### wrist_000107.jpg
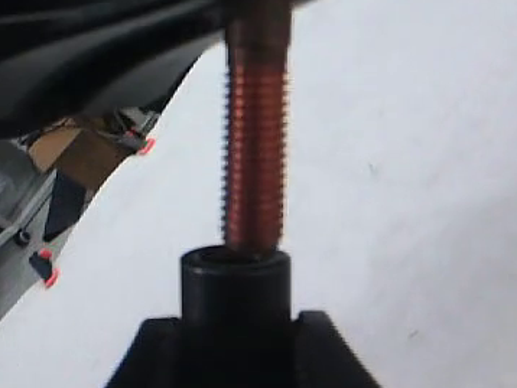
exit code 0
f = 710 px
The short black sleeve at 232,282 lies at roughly 4.2in from the camera.
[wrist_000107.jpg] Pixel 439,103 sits 17.0in from the camera.
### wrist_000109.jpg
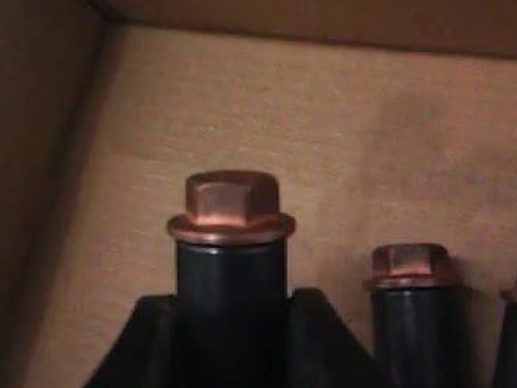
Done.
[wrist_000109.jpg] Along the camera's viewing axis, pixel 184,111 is 7.6in out.
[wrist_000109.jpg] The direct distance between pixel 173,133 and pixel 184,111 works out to 0.3in.
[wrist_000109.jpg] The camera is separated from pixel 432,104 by 7.1in.
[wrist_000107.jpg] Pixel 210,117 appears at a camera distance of 24.6in.
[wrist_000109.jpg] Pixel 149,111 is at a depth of 7.7in.
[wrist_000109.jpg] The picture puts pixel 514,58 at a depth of 7.0in.
